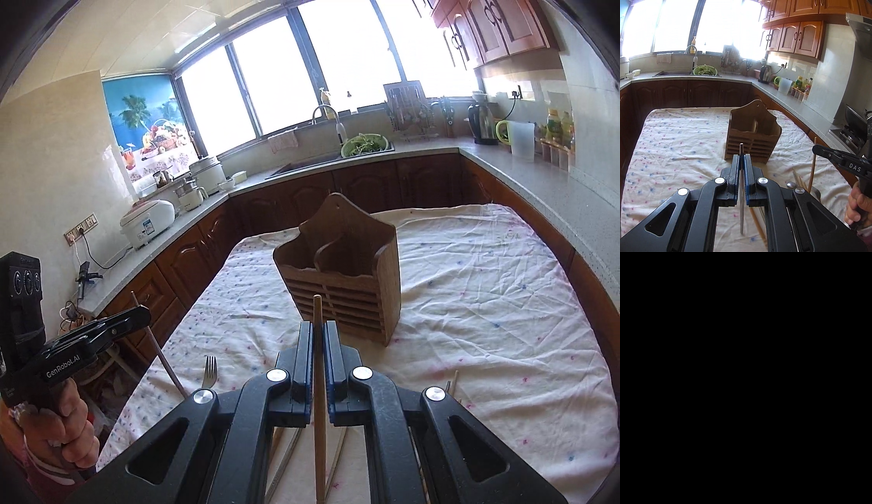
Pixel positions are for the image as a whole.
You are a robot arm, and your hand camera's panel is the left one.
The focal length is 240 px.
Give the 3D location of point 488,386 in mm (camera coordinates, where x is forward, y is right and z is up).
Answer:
(192, 197, -136)

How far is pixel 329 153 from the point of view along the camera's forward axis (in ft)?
5.211

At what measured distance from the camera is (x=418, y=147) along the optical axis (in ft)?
3.477

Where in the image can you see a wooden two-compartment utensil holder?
[343,271]

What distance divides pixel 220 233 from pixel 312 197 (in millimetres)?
603

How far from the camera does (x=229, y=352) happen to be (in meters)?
0.364

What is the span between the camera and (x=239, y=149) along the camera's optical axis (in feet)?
6.031

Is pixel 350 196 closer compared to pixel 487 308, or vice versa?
pixel 487 308

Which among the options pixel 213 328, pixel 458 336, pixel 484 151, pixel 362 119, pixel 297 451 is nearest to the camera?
pixel 297 451

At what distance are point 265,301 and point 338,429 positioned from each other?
29.1cm

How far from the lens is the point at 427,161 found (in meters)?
1.042

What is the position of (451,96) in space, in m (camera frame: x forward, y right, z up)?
(1.200, 1.000, 1.239)

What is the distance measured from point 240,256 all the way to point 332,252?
444 mm

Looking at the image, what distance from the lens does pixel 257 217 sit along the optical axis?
1.515 m

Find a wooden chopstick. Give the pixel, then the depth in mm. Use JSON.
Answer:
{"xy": [318, 309], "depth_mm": 134}

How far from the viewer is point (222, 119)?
72.44 inches

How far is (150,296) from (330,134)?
1.549 m

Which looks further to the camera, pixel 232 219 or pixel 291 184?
pixel 232 219

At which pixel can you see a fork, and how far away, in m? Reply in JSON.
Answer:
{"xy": [209, 370], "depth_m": 0.335}

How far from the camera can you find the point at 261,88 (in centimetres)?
162.7
